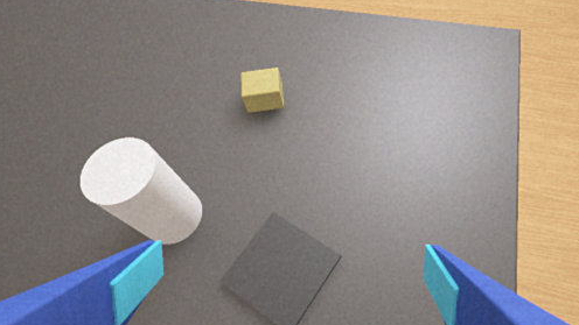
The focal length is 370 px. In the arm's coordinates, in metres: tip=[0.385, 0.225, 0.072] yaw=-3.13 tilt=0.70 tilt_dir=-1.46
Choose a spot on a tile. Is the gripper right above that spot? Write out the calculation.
Tile: at (281, 271)
Spot straight below the gripper: (321, 306)
Offset right in the image ≈ -0.025 m
Offset up in the image ≈ 0.020 m
Image right, in the arm's axes = (cos(yaw), sin(yaw)) = (cos(-3.13), sin(-3.13)) = (-1.000, -0.012)
Image up, in the arm's axes = (-sin(yaw), cos(yaw)) = (0.012, -1.000)
Move = offset right · image right + offset up · image up = -0.025 · (-1.000, -0.012) + 0.020 · (0.012, -1.000) = (0.025, -0.020) m
Goal = tip + move = (0.385, 0.225) + (0.025, -0.020) = (0.410, 0.205) m
Distance to move = √(0.025² + (-0.020)²) = 0.032 m
Lined up (within 0.02 m)? 0.032 ≥ 0.02, so no
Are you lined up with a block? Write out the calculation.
Block: at (262, 90)
Spot straight below the gripper: (321, 306)
Offset right in the image ≈ -0.045 m
Offset up in the image ≈ 0.152 m
Image right, in the arm's axes = (cos(yaw), sin(yaw)) = (cos(-3.13), sin(-3.13)) = (-1.000, -0.012)
Image up, in the arm's axes = (-sin(yaw), cos(yaw)) = (0.012, -1.000)
Move = offset right · image right + offset up · image up = -0.045 · (-1.000, -0.012) + 0.152 · (0.012, -1.000) = (0.047, -0.151) m
Goal = tip + move = (0.385, 0.225) + (0.047, -0.151) = (0.432, 0.074) m
Distance to move = √(0.047² + (-0.151)²) = 0.158 m
Lined up (within 0.02 m)? 0.158 ≥ 0.02, so no
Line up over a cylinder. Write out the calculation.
Cylinder: at (141, 190)
Spot straight below the gripper: (321, 306)
Offset right in the image ≈ -0.088 m
Offset up in the image ≈ 0.048 m
Image right, in the arm's axes = (cos(yaw), sin(yaw)) = (cos(-3.13), sin(-3.13)) = (-1.000, -0.012)
Image up, in the arm's axes = (-sin(yaw), cos(yaw)) = (0.012, -1.000)
Move = offset right · image right + offset up · image up = -0.088 · (-1.000, -0.012) + 0.048 · (0.012, -1.000) = (0.089, -0.047) m
Goal = tip + move = (0.385, 0.225) + (0.089, -0.047) = (0.474, 0.178) m
Distance to move = √(0.089² + (-0.047)²) = 0.101 m
Lined up already (within 0.02 m)? 0.101 ≥ 0.02, so no
